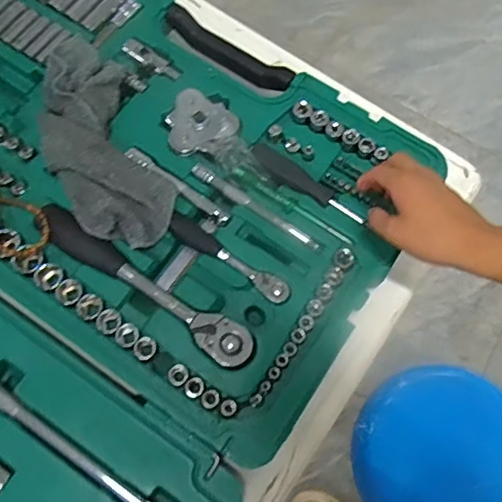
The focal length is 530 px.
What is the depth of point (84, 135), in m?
0.53
